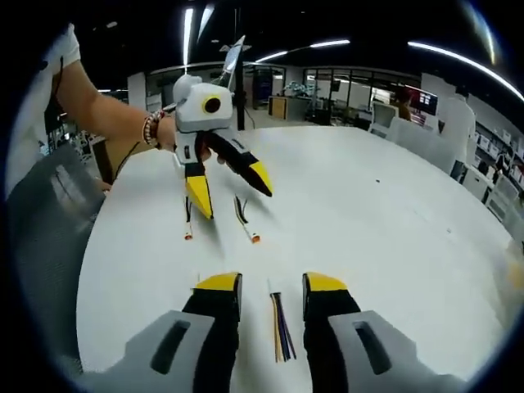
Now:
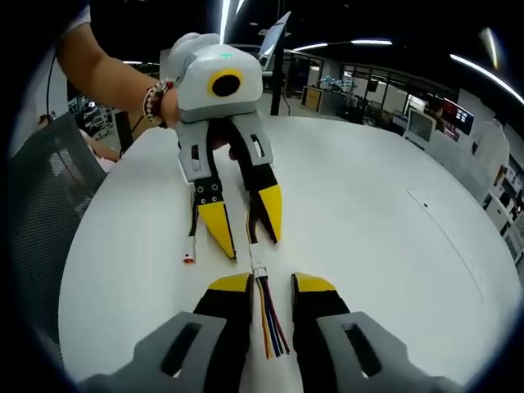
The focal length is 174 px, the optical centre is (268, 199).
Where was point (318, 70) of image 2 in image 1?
[281, 78]
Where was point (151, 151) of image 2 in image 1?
[144, 171]
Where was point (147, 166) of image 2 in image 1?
[144, 182]
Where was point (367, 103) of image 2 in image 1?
[332, 103]
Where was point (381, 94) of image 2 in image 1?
[345, 92]
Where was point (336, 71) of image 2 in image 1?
[298, 77]
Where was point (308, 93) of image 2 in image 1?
[273, 103]
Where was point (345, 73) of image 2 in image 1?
[308, 77]
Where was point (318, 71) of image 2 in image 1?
[281, 79]
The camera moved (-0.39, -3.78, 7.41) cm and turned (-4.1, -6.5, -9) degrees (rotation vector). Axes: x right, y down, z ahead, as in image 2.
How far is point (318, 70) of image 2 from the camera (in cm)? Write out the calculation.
Same point in image 1: (281, 78)
Lens distortion: too large to triangulate
Depth ≈ 463.2 cm
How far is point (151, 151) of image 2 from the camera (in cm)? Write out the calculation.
Same point in image 1: (144, 171)
Lens distortion: too large to triangulate
Depth ≈ 30.2 cm
